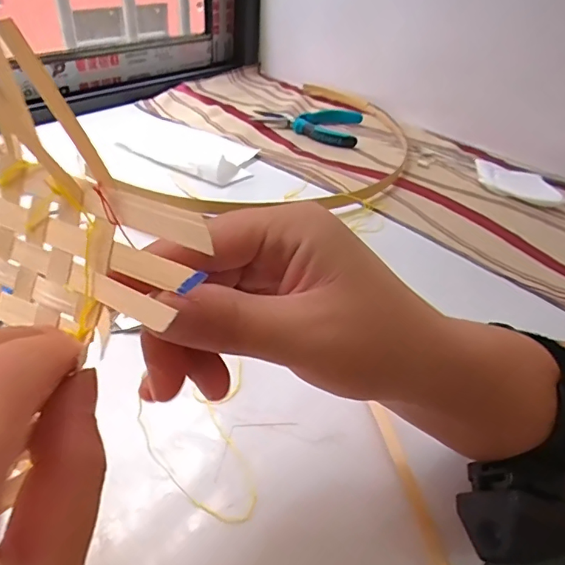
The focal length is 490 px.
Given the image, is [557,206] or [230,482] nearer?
[230,482]

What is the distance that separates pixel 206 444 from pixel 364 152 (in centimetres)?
44.8

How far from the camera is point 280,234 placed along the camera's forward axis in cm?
17.2

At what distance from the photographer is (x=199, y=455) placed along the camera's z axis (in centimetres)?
28.0

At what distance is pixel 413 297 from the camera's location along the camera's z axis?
7.93 inches

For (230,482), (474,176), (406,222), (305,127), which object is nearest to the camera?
(230,482)

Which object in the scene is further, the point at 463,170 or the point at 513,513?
the point at 463,170

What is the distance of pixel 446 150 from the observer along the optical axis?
629 millimetres

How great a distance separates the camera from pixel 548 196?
543mm

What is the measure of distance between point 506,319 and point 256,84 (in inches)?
21.69

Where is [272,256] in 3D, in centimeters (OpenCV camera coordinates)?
(-0.4, -1.0, 17.6)

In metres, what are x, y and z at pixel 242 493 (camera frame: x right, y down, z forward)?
(-0.022, 0.114, 0.263)

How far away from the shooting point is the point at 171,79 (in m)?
0.750

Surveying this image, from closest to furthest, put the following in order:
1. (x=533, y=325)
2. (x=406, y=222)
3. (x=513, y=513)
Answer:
(x=513, y=513)
(x=533, y=325)
(x=406, y=222)

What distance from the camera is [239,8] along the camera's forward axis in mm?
770

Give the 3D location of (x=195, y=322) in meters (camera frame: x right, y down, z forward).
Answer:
(-0.028, 0.013, 0.158)

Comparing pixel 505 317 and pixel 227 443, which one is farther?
pixel 505 317

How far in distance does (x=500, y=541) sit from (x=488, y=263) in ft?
0.936

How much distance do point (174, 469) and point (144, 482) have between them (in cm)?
1.6

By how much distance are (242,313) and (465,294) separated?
1.133 ft

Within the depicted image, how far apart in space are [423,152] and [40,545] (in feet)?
2.000

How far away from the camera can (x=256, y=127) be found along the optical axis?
2.160 feet

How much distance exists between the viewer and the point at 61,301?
0.159m
